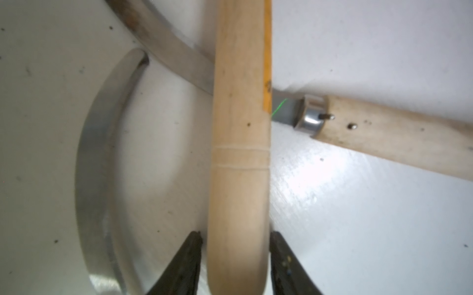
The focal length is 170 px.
For the tool tip to get to the blade at (165, 41), move it 3 centimeters left, 9 centimeters up and 3 centimeters forward.
